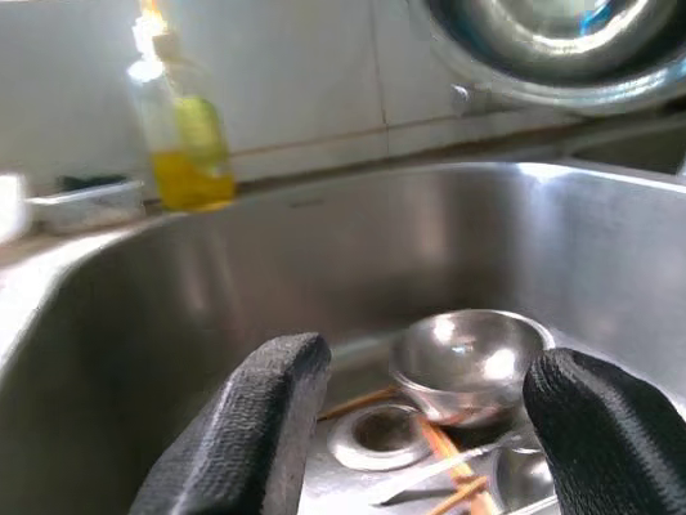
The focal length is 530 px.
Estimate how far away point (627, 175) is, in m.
0.45
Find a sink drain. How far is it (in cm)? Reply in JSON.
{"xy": [379, 438], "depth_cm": 49.8}
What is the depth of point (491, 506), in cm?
39.3
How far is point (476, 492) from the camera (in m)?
0.41
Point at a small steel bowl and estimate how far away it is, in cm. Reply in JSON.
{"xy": [458, 361], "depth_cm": 52.4}
